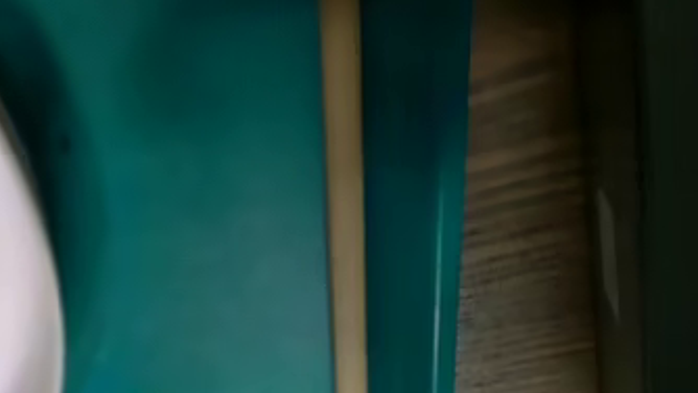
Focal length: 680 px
The surface at [630, 63] is at a depth of 12cm.
Of the surface at [594, 274] and the surface at [381, 1], the one sitting further away is the surface at [594, 274].
In this image, the depth of the surface at [602, 116] is roughly 13cm.
The surface at [423, 272] lies at roughly 14cm from the camera.
